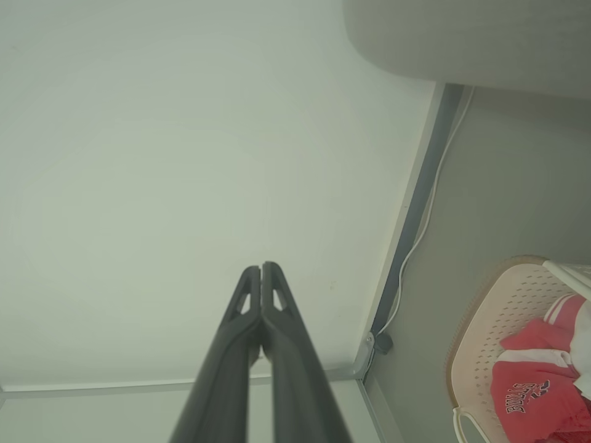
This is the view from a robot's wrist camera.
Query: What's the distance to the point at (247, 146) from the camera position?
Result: 69.0 centimetres
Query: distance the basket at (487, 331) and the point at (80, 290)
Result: 91.3 centimetres
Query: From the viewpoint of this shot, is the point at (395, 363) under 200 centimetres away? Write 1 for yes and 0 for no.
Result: 1
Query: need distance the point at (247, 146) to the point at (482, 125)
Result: 49.0 centimetres
